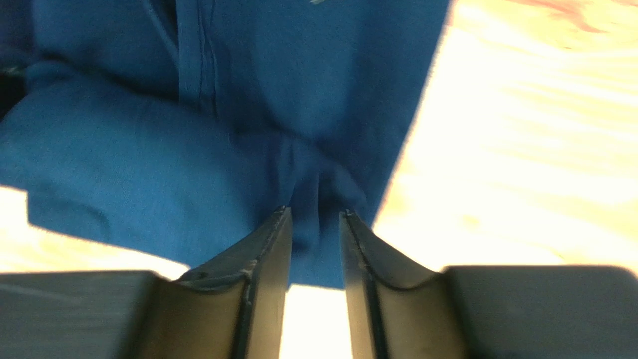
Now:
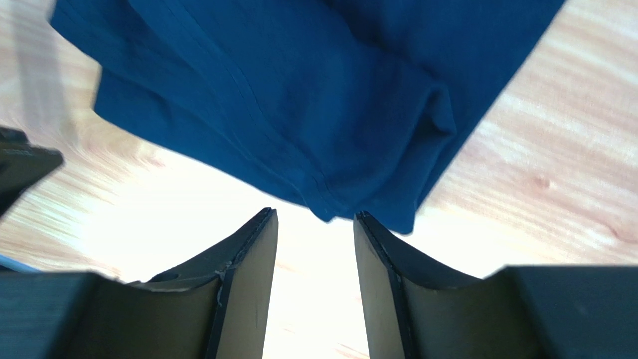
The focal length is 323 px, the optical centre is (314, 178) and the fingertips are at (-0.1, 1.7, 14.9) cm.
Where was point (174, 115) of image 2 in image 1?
[104, 217]
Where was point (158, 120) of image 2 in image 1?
[92, 224]
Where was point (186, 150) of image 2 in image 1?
[126, 244]
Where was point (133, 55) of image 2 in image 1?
[56, 177]
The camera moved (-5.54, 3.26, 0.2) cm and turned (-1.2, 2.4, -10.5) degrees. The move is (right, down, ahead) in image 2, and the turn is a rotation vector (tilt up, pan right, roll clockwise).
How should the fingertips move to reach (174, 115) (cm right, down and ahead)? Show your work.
Same point in image 1: (104, 217)
Lens distortion: small
Corrected for the turn = (104, 217) rotated by (1.2, -2.4, 10.5) degrees = (81, 170)
Disparity in x = 81 - 174 = -93 px
Pixels from centre = 81 - 314 = -233 px
Depth = (focal length * move right - pixels from centre * move ahead) / disparity = (323 * (-5.54) - (-233) * 0.2) / (-93) = (-1789.42 - (-46.6)) / (-93) = -1742.82 / (-93) = 18.7 cm
Right of the camera = (x - centre x) * depth / focal length = (174 - 314) * 18.7 / 323 = -8.1 cm
Down from the camera = (y - centre y) * depth / focal length = (115 - 178) * 18.7 / 323 = -3.6 cm
From the fingertips = (right, down, depth) - fingertips = (-8.1, -3.6, 18.7) - (-0.1, 1.7, 14.9) = (-8.0, -5.3, 3.8) cm
If I closed now, would that point be between the fingertips? no
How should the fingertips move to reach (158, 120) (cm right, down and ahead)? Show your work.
Same point in image 1: (92, 224)
Lens distortion: small
Corrected for the turn = (92, 224) rotated by (1.2, -2.4, 10.5) degrees = (68, 175)
Disparity in x = 68 - 158 = -90 px
Pixels from centre = 68 - 314 = -246 px
Depth = (focal length * move right - pixels from centre * move ahead) / disparity = (323 * (-5.54) - (-246) * 0.2) / (-90) = (-1789.42 - (-49.2)) / (-90) = -1740.22 / (-90) = 19.3 cm
Right of the camera = (x - centre x) * depth / focal length = (158 - 314) * 19.3 / 323 = -9.3 cm
Down from the camera = (y - centre y) * depth / focal length = (120 - 178) * 19.3 / 323 = -3.5 cm
From the fingertips = (right, down, depth) - fingertips = (-9.3, -3.5, 19.3) - (-0.1, 1.7, 14.9) = (-9.2, -5.2, 4.4) cm
If I closed now, would that point be between the fingertips? no
